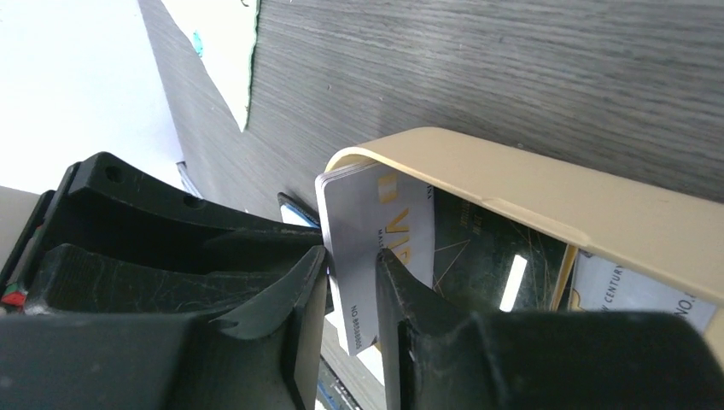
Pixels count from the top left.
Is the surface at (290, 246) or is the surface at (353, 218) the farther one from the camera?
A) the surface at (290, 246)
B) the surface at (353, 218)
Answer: A)
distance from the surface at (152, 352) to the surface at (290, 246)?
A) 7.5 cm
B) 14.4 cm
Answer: B)
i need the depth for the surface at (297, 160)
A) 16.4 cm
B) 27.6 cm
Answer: B)
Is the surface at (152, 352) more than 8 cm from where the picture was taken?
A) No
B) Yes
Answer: A)
